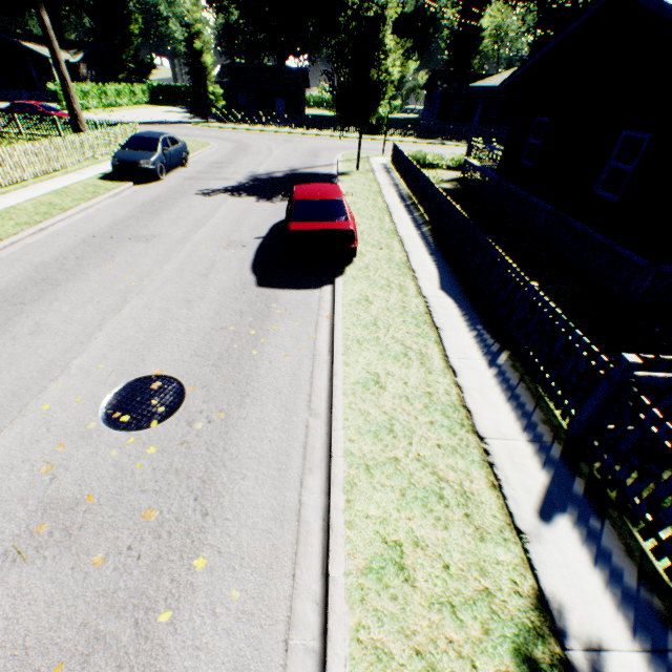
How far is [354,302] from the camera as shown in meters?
7.58

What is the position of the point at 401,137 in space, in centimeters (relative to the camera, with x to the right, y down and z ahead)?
(701, -2126, 3591)

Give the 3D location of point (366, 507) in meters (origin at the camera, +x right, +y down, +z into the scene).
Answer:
(0.36, 1.99, 3.89)

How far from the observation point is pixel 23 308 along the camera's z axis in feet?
22.2

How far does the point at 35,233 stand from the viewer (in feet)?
32.1

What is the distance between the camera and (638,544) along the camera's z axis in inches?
149

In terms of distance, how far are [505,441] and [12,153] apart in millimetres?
19370

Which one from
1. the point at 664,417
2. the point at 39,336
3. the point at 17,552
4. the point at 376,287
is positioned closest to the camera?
the point at 17,552

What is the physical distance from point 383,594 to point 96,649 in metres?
2.54

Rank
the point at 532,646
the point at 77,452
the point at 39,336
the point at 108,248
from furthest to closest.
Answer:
the point at 108,248, the point at 39,336, the point at 77,452, the point at 532,646

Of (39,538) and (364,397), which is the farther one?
(364,397)

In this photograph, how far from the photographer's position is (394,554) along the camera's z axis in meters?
3.52

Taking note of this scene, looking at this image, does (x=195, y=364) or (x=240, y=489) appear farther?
(x=195, y=364)

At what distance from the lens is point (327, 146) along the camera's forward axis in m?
27.4

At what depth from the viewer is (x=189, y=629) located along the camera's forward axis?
3.02 meters

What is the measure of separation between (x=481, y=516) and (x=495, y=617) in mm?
956

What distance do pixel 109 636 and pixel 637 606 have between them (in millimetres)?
4956

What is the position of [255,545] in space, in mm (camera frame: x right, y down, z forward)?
(-862, 2248, 3605)

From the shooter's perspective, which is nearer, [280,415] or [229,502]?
[229,502]

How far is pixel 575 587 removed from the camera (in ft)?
11.1

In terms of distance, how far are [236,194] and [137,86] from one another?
48.9m

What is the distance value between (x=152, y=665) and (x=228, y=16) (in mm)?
83452

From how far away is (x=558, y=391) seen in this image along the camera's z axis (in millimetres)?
5371
